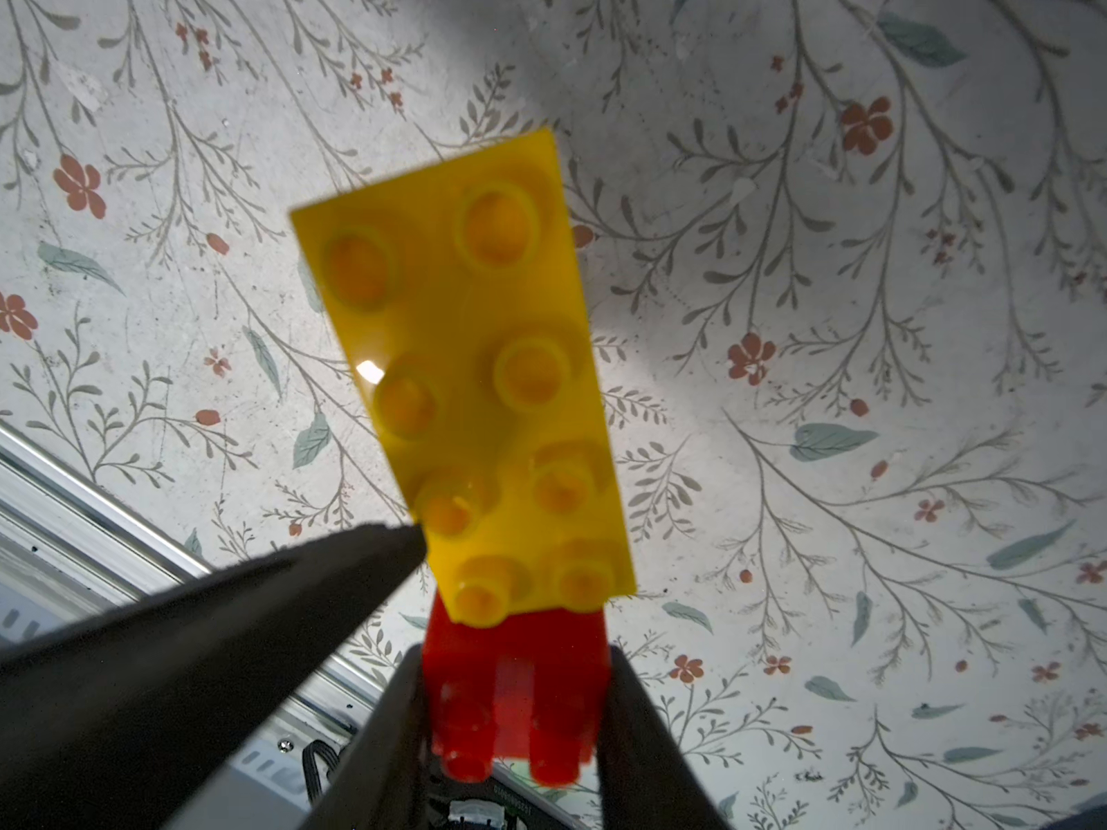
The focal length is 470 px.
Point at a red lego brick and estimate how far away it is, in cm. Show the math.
Pixel: (518, 678)
Opposite edges: (426, 687), (603, 702)
Size in pixels = √((603 − 426)² + (702 − 687)²) = 178 px
Physical size ≈ 3.1 cm
Distance from the camera = focal length × physical size ÷ size in pixels = 470 × 3.1 ÷ 178 = 8.2 cm
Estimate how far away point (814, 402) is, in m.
0.185
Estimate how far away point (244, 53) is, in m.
0.147
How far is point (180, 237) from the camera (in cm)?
17.0
